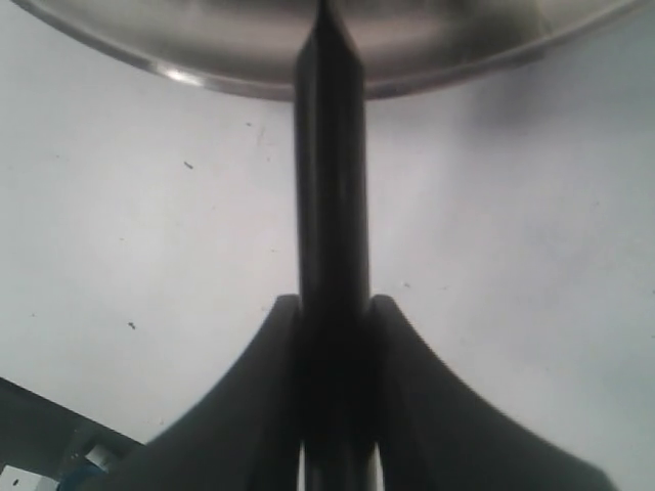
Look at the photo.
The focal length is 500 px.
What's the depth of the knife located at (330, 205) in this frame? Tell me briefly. The depth of the knife located at (330, 205) is 98 millimeters.
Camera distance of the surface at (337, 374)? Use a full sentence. Relative to the camera, the surface at (337, 374) sits at a depth of 99 millimeters.
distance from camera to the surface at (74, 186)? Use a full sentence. From where the picture was taken, the surface at (74, 186) is about 175 millimeters away.
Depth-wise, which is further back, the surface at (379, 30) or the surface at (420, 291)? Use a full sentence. Depth comparison of the surface at (379, 30) and the surface at (420, 291): the farther is the surface at (420, 291).
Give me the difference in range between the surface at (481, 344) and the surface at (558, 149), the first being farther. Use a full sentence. Seen from the camera, the surface at (481, 344) lies further off than the surface at (558, 149) by about 33 millimeters.
